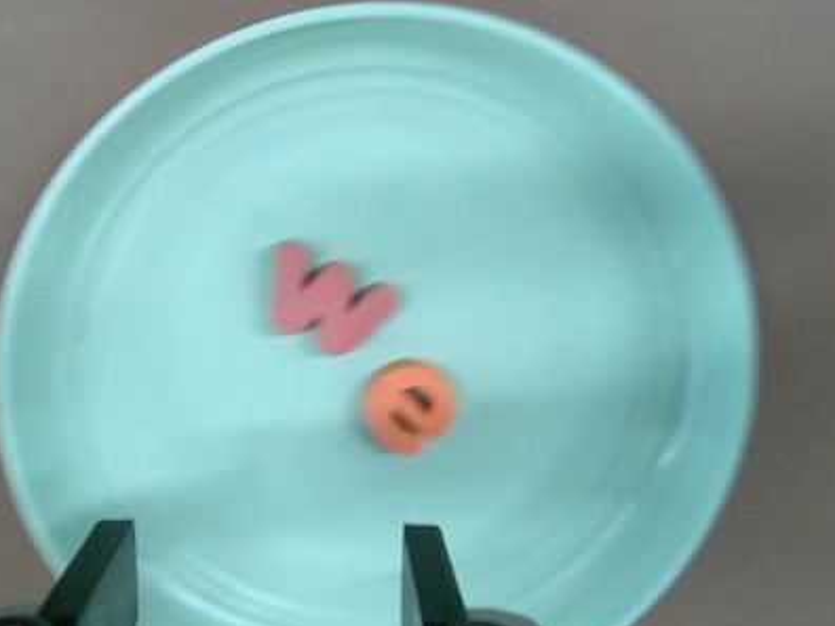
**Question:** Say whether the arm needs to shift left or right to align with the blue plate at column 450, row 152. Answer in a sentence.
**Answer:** With the gripper as reference, the blue plate sits to the right.

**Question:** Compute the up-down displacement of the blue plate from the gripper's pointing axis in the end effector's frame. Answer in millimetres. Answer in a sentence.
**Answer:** To bring the jaws onto the blue plate vertically in the wrist view, the gripper should travel 84 millimeters up.

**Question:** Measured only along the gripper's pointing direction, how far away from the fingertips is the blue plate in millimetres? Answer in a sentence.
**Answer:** In the gripper's forward direction, the gap from the tips to the blue plate measures 64 millimeters.

